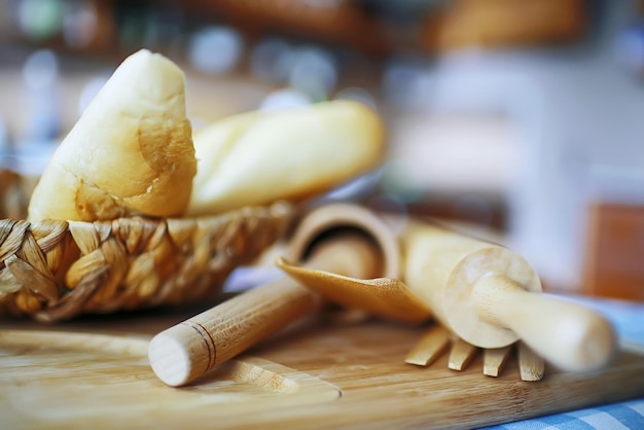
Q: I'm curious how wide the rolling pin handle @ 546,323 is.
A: 2.9 centimetres.
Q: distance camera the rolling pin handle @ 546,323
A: 45.8 centimetres.
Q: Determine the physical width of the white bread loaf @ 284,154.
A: 7.1 centimetres.
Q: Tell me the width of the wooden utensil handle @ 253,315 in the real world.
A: 2.8 centimetres.
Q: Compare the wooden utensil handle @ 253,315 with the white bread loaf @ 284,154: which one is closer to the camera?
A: The wooden utensil handle.
